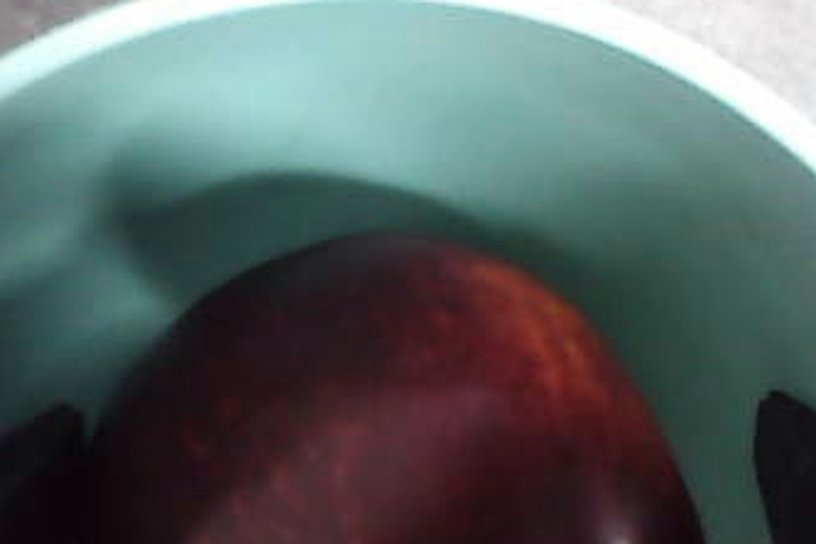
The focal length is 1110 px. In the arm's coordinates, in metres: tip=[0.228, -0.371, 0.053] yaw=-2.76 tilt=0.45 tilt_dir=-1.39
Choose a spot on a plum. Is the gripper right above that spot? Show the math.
Plum: at (395, 491)
Where the gripper would land: (434, 430)
Gap right in the image ≈ -0.006 m
Gap up in the image ≈ -0.001 m
Image right, in the arm's axes = (cos(yaw), sin(yaw)) = (cos(-2.76), sin(-2.76)) = (-0.928, -0.372)
Image up, in the arm's axes = (-sin(yaw), cos(yaw)) = (0.372, -0.928)
Move = gap right · image right + gap up · image up = -0.006 · (-0.928, -0.372) + (-0.001) · (0.372, -0.928) = (0.005, 0.003) m
Target = tip + move = (0.228, -0.371) + (0.005, 0.003) = (0.233, -0.368) m
Distance to move = √(0.005² + 0.003²) = 0.006 m
Lined up (within 0.02 m)? 0.006 < 0.02, so yes
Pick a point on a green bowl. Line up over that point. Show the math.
Green bowl: at (361, 101)
Where the gripper would land: (434, 430)
Gap right in the image ≈ -0.008 m
Gap up in the image ≈ 0.037 m
Image right, in the arm's axes = (cos(yaw), sin(yaw)) = (cos(-2.76), sin(-2.76)) = (-0.928, -0.372)
Image up, in the arm's axes = (-sin(yaw), cos(yaw)) = (0.372, -0.928)
Move = gap right · image right + gap up · image up = -0.008 · (-0.928, -0.372) + 0.037 · (0.372, -0.928) = (0.021, -0.031) m
Target = tip + move = (0.228, -0.371) + (0.021, -0.031) = (0.249, -0.402) m
Distance to move = √(0.021² + (-0.031)²) = 0.037 m
Lined up before moving (within 0.02 m)? 0.037 ≥ 0.02, so no
